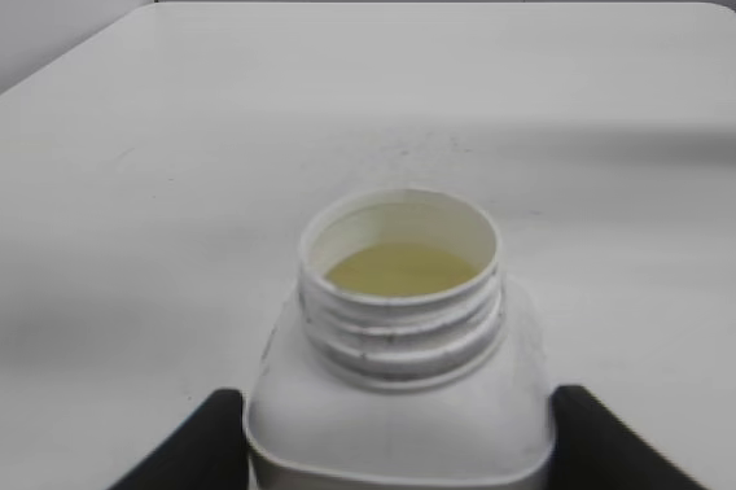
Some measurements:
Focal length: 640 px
Q1. How far is the bottle from my fingertips?
A1. 1.8 cm.

